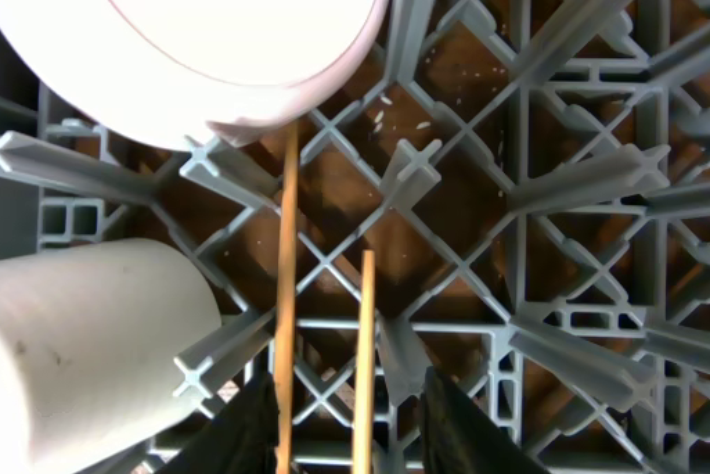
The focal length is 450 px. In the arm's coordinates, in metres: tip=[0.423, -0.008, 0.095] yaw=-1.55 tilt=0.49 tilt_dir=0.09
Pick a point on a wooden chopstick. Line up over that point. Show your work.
Wooden chopstick: at (284, 336)
Where the gripper would land: (348, 341)
Offset right in the image ≈ -0.025 m
Offset up in the image ≈ 0.004 m
Image right, in the arm's axes = (cos(yaw), sin(yaw)) = (cos(-1.55), sin(-1.55)) = (0.021, -1.000)
Image up, in the arm's axes = (-sin(yaw), cos(yaw)) = (1.000, 0.021)
Move = offset right × image right + offset up × image up = -0.025 × (0.021, -1.000) + 0.004 × (1.000, 0.021) = (0.003, 0.025) m
Goal = tip + move = (0.423, -0.008) + (0.003, 0.025) = (0.426, 0.017) m
Distance to move = √(0.003² + 0.025²) = 0.025 m
Lined up already (within 0.02 m)? 0.025 ≥ 0.02, so no
